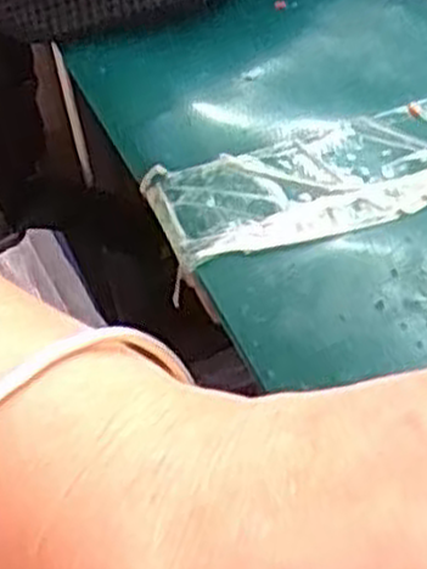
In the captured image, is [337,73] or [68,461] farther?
[337,73]

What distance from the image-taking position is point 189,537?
155 mm

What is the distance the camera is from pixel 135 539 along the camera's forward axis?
0.158 m

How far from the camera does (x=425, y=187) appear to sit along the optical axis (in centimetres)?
28.8

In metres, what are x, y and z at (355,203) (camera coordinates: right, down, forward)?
(0.044, -0.025, 0.285)

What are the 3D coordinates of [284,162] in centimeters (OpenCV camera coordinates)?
(2.3, -4.0, 30.0)

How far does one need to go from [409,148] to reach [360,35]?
0.068 m

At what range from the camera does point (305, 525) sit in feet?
0.480

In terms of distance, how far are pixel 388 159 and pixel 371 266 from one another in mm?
49

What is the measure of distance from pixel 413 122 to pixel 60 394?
0.591ft

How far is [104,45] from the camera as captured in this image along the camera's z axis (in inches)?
13.79

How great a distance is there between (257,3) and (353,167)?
101mm

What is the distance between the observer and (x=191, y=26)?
0.353 meters

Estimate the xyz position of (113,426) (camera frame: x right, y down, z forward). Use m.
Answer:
(-0.019, 0.026, 0.174)

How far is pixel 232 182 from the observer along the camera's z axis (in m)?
0.296

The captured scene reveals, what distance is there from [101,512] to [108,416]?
0.78 inches

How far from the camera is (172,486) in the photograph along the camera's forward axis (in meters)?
0.164

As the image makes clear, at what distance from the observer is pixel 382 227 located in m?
0.277
